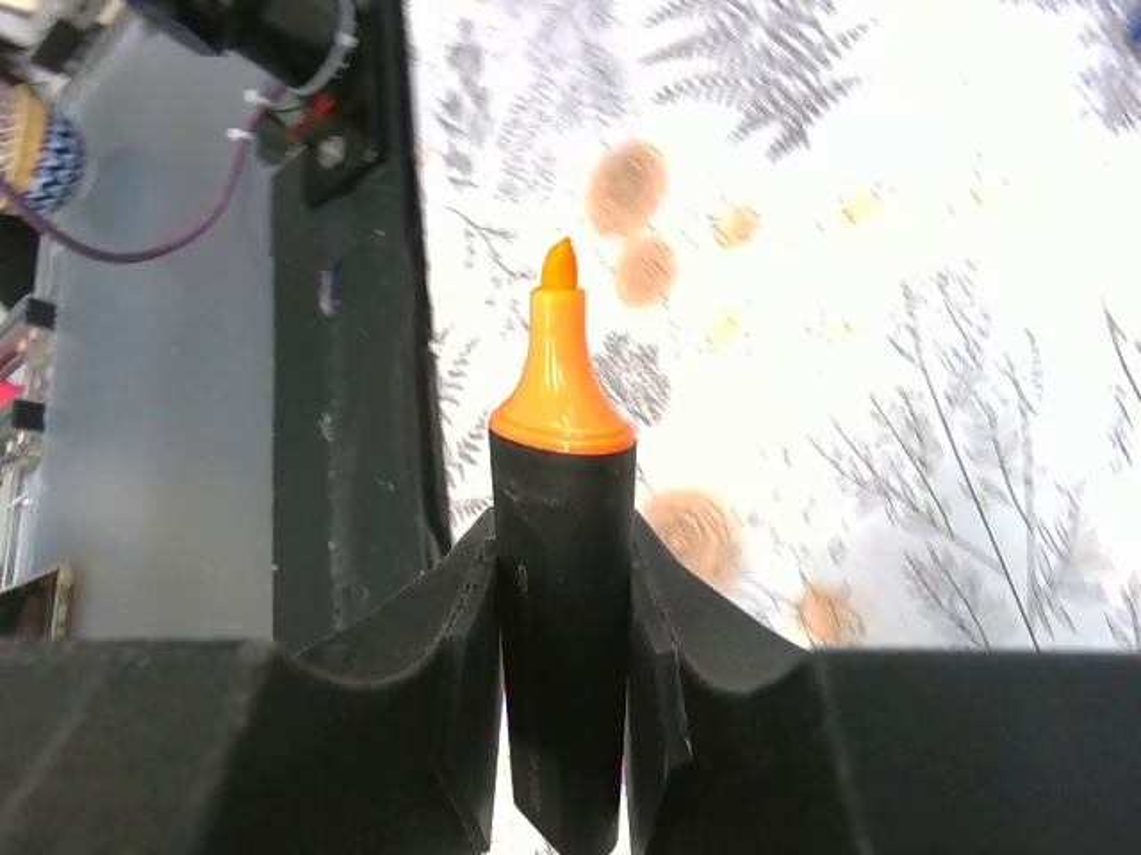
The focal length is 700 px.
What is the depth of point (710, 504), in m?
0.240
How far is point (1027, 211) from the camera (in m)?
0.198
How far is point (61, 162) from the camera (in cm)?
65.7
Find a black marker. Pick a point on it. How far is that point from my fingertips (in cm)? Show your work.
Where the fingertips would meet: at (564, 525), depth: about 14.9 cm
Black marker: at (562, 695), depth: about 10.9 cm
Ahead = object depth - fingertip depth = 10.9 - 14.9 = -4.0 cm
Right of the fingertips: about 0.0 cm
Down from the fingertips: about 2.2 cm
Total distance = sqrt(ahead^2 + right^2 + down^2) = sqrt((-4.0)^2 + 0.0^2 + 2.2^2) = 4.6 cm
